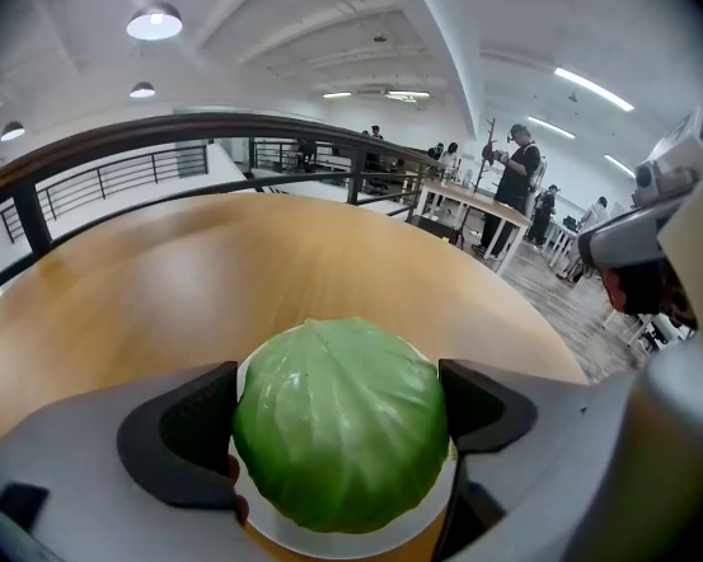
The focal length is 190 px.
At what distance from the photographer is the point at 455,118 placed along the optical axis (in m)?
4.282

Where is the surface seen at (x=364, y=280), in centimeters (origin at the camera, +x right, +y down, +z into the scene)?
(1.5, -0.1, 23.1)

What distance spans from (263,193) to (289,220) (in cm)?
23.3

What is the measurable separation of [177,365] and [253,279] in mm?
118

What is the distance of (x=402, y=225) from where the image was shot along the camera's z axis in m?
0.411

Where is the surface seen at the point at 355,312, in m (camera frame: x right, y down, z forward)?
(0.004, 0.031, 0.188)

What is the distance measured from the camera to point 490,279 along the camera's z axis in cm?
28.6

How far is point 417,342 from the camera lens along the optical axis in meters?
0.169

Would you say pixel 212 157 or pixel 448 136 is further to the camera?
pixel 448 136

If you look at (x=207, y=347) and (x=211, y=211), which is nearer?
(x=207, y=347)

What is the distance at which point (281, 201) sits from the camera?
43.7cm

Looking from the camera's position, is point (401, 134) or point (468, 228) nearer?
point (468, 228)

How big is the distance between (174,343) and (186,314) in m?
0.034

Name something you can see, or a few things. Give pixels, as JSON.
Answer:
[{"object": "dish", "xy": [352, 548]}]

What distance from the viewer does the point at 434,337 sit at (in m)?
0.175

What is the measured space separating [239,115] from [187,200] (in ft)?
1.087

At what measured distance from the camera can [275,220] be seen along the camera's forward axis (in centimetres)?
33.9

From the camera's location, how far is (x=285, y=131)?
582 mm
